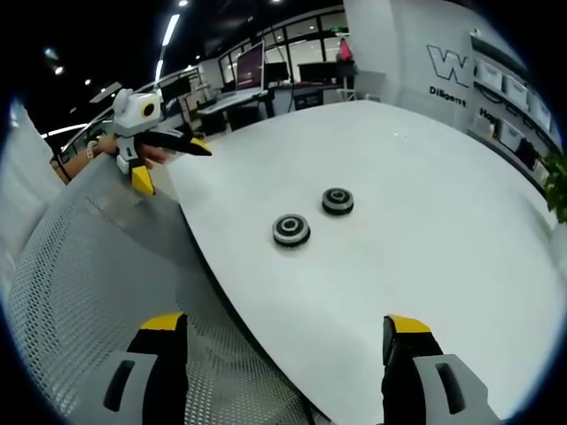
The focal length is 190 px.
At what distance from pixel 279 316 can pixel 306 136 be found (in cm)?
43.8

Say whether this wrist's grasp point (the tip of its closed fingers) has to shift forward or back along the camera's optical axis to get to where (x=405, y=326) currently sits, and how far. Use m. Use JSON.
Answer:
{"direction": "back", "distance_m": 0.050}

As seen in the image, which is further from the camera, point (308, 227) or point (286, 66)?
point (286, 66)

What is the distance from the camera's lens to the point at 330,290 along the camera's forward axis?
6.76 inches

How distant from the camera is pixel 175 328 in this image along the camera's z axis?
0.077 meters

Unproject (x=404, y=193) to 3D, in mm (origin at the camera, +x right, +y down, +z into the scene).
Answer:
(192, -52, 256)

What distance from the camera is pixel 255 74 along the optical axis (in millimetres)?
595

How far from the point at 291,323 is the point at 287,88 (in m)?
2.384

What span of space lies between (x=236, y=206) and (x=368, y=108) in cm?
83.7

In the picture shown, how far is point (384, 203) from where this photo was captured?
246 mm

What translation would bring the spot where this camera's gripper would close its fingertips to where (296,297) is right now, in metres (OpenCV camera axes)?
(0.006, 0.007, 0.047)

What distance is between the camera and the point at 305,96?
1870 millimetres

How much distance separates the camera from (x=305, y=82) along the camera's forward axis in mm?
2153

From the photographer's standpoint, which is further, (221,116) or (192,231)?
(221,116)

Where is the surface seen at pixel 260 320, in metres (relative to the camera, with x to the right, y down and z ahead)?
(-0.023, 0.089, 0.160)

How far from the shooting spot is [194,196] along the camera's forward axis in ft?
1.070

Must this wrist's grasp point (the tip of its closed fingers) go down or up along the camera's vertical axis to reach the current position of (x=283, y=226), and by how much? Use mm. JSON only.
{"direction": "up", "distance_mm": 61}

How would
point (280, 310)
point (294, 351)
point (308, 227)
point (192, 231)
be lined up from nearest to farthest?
1. point (294, 351)
2. point (280, 310)
3. point (308, 227)
4. point (192, 231)

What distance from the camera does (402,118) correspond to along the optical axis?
59.8cm

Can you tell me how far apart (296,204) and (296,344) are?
0.184m

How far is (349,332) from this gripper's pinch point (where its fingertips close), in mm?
64

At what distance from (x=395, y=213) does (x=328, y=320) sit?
17.3cm

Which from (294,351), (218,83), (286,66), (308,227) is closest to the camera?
(294,351)

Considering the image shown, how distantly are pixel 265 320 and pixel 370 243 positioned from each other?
0.468 feet

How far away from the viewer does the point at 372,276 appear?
17.4 cm

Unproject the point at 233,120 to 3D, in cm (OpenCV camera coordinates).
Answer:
(-87.6, -176.3, 270.3)
